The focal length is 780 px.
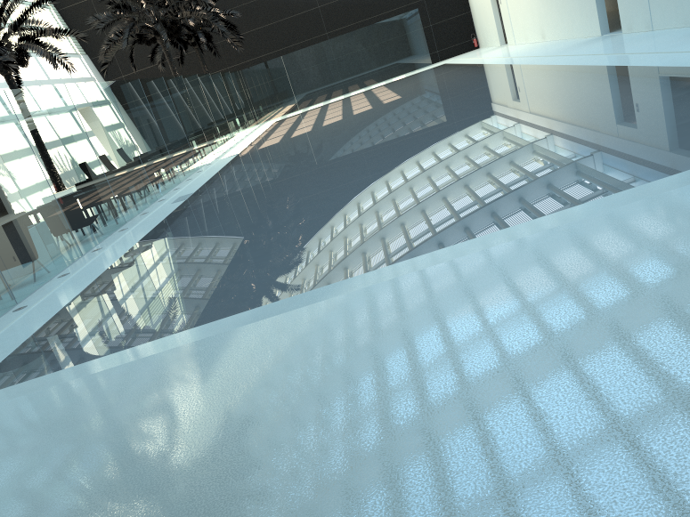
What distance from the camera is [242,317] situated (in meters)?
6.24

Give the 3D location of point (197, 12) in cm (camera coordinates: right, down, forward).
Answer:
(-540, -881, 3127)

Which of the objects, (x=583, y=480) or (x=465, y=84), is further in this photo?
(x=465, y=84)

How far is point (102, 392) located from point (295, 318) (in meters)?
1.43

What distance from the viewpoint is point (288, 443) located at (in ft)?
11.7

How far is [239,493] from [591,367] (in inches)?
64.1

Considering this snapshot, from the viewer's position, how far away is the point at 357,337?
474cm

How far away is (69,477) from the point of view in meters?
4.05

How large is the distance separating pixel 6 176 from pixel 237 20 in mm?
32419

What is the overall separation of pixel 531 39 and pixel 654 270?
28302mm

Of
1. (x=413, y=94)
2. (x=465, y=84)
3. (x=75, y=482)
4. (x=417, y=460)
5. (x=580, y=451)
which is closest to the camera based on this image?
(x=580, y=451)

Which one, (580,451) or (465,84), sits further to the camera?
(465,84)

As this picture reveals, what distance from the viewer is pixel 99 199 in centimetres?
1499

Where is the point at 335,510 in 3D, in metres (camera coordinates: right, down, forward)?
(-0.04, 0.95, 2.85)

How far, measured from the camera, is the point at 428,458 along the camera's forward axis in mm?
3007

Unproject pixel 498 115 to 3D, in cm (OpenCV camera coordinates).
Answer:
(254, -231, 1348)

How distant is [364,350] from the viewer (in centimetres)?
448

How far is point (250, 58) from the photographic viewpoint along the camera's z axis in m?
42.7

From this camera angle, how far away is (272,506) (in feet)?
9.95

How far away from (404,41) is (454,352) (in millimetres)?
38894

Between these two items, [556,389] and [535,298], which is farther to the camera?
[535,298]

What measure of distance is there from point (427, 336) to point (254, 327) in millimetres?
1753

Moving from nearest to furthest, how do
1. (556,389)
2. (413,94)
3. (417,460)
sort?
(417,460), (556,389), (413,94)
